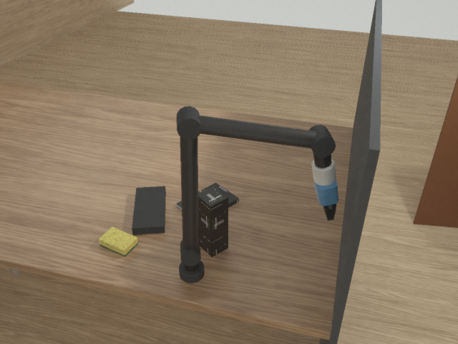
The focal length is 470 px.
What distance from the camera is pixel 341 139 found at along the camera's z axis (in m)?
1.99

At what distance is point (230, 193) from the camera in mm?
1662

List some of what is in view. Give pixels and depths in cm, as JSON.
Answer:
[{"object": "sponge", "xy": [118, 241], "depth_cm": 144.7}]

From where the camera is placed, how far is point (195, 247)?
1.29m

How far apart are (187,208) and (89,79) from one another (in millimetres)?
3440

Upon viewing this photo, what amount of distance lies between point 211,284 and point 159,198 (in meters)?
0.40

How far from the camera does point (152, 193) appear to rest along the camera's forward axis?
164.0cm

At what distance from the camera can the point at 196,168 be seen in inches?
45.04

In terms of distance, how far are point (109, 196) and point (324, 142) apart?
886 mm

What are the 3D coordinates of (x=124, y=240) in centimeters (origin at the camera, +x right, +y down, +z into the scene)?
(-32.2, 21.1, 145.2)

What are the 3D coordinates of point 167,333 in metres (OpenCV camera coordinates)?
(-0.277, 0.721, 2.099)

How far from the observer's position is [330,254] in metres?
1.45

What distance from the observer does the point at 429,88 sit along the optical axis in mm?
4146

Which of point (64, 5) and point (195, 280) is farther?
point (64, 5)

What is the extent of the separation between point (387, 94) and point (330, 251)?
295.0 cm

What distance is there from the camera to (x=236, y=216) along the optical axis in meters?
1.59

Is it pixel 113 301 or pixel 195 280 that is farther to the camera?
pixel 113 301

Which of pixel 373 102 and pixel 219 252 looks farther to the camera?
pixel 219 252
